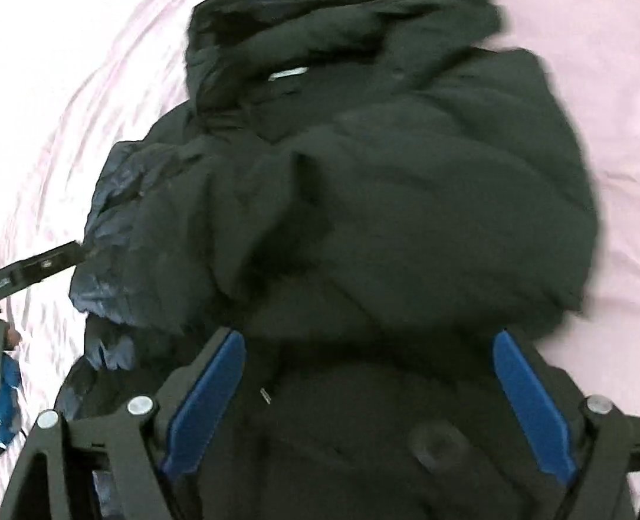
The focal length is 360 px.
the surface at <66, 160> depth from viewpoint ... 657 millimeters.
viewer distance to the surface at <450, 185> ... 209 millimeters.
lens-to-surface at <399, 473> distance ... 179 millimeters.
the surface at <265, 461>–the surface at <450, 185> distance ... 224 millimeters.
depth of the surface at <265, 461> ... 230 millimeters.
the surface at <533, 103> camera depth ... 226 millimeters.
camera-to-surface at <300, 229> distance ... 253 millimeters.
